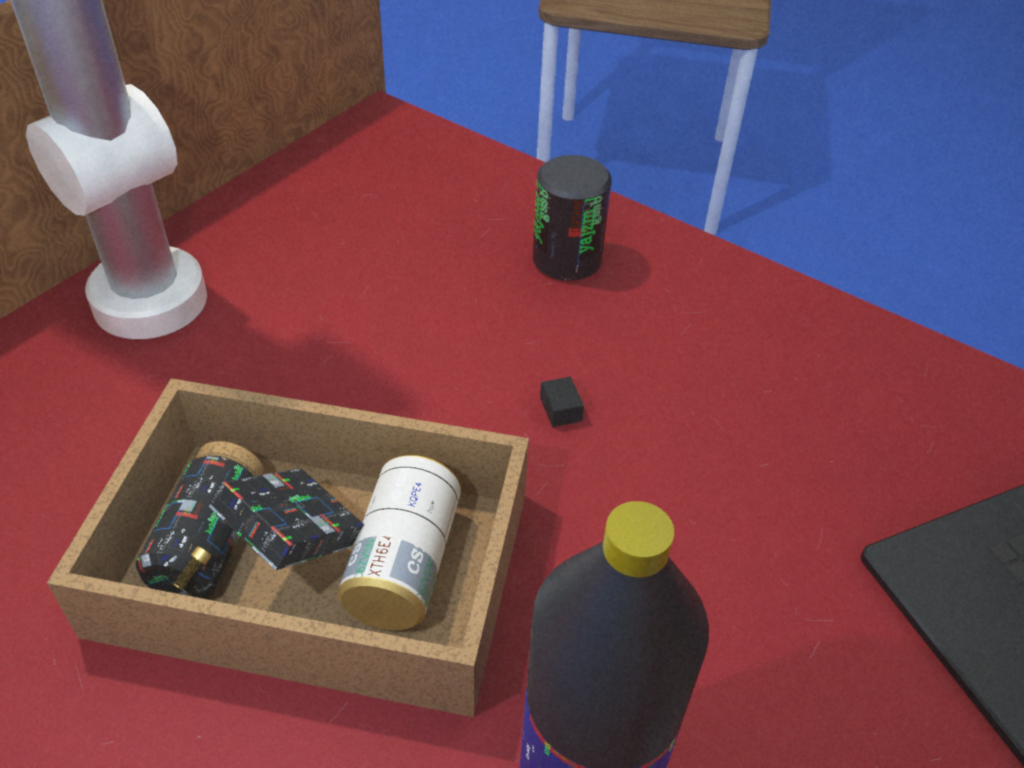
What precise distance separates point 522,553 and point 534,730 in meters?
0.26

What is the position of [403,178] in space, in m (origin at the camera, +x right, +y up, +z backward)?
(-0.126, 0.239, -1.149)

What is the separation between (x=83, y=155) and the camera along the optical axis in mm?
809

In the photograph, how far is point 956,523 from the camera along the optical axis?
81.5 cm

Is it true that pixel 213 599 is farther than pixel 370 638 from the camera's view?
Yes

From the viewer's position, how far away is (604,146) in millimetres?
2388

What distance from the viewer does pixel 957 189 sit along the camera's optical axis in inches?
90.84

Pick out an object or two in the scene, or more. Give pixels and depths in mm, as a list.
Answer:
- box (286, 517): 692 mm
- can (570, 217): 968 mm

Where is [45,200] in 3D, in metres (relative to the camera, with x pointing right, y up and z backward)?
(-0.447, 0.176, -0.948)

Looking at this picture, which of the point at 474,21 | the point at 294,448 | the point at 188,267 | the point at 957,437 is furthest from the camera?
the point at 474,21

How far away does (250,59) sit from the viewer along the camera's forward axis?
108.0cm

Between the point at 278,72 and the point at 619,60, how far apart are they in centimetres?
173.6

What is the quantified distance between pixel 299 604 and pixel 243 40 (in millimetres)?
630

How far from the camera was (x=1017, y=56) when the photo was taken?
108.83 inches

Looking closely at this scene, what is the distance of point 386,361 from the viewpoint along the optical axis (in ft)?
3.09

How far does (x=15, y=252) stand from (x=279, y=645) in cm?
51.5

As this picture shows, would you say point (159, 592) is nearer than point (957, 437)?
Yes

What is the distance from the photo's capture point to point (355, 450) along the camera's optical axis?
81.9cm
